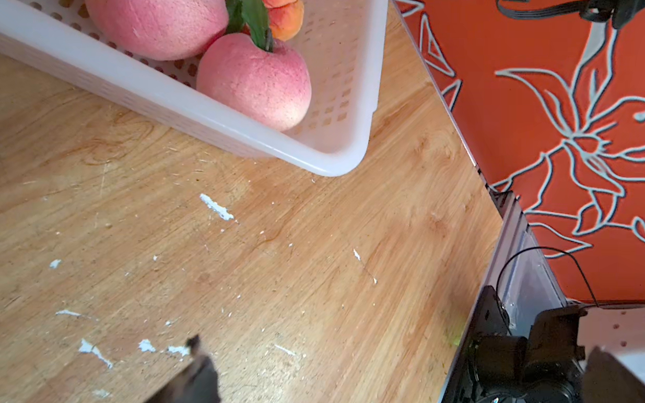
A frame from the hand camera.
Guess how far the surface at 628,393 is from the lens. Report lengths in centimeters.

6.7 centimeters from the camera.

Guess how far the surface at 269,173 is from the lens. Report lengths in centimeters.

31.4 centimeters from the camera.

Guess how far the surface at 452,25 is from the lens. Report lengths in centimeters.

52.9 centimeters from the camera.

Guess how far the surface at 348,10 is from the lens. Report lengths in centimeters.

28.1 centimeters from the camera.

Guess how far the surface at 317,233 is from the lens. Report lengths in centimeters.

33.1 centimeters from the camera.

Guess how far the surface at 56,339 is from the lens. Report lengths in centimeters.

22.1 centimeters from the camera.

